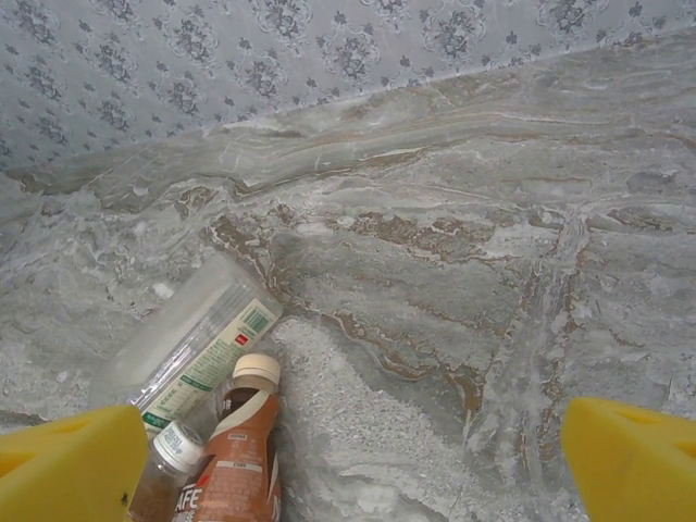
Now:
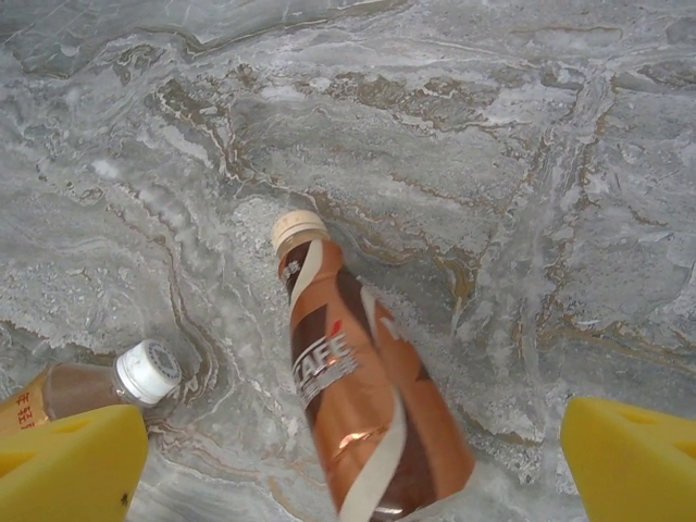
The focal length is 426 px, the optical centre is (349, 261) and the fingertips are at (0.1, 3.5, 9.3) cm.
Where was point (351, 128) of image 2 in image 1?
[372, 260]
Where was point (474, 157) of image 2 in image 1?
[476, 285]
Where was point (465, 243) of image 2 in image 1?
[472, 361]
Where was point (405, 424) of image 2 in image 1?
out of view
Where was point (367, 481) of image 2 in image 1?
out of view
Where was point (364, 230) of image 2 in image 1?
[385, 348]
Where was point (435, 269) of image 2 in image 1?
[447, 384]
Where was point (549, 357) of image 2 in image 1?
[551, 467]
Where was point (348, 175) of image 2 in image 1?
[370, 300]
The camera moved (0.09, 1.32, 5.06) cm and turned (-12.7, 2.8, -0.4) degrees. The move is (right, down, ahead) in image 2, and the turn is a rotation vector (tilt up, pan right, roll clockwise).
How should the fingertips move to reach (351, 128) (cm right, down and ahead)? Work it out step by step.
In image 1: (372, 260)
Lens distortion: small
With the camera's turn undone = (372, 260) rotated by (12.7, -2.8, 0.4) degrees = (352, 164)
Shift in y = 164 − 128 = 36 px
Pixels from centre = 164 − 261 = -97 px
Depth = (focal length × move down − pixels from centre × move ahead) ÷ shift = (426 × 1.32 − (-97) × 5.06) ÷ 36 = (562.32 − (-490.82)) ÷ 36 = 1053.14 ÷ 36 = 29.3 cm
Right of the camera = (x − centre x) × depth ÷ focal length = (351 − 349) × 29.3 ÷ 426 = 0.1 cm
Down from the camera = (y − centre y) × depth ÷ focal length = (128 − 261) × 29.3 ÷ 426 = -9.1 cm
From the fingertips = (right, down, depth) − fingertips = (0.1, -9.1, 29.3) − (0.1, 3.5, 9.3) = (0.0, -12.6, 20.0) cm
Would closing now pinch that exact spot? no
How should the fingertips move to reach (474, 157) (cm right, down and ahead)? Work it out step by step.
In image 1: (476, 285)
Lens distortion: small
With the camera's turn undone = (476, 285) rotated by (12.7, -2.8, 0.4) degrees = (455, 191)
Shift in y = 191 − 157 = 34 px
Pixels from centre = 191 − 261 = -70 px
Depth = (focal length × move down − pixels from centre × move ahead) ÷ shift = (426 × 1.32 − (-70) × 5.06) ÷ 34 = (562.32 − (-354.2)) ÷ 34 = 916.52 ÷ 34 = 27.0 cm
Right of the camera = (x − centre x) × depth ÷ focal length = (474 − 349) × 27.0 ÷ 426 = 7.9 cm
Down from the camera = (y − centre y) × depth ÷ focal length = (157 − 261) × 27.0 ÷ 426 = -6.6 cm
From the fingertips = (right, down, depth) − fingertips = (7.9, -6.6, 27.0) − (0.1, 3.5, 9.3) = (7.8, -10.1, 17.7) cm
Would closing now pinch that exact spot? no
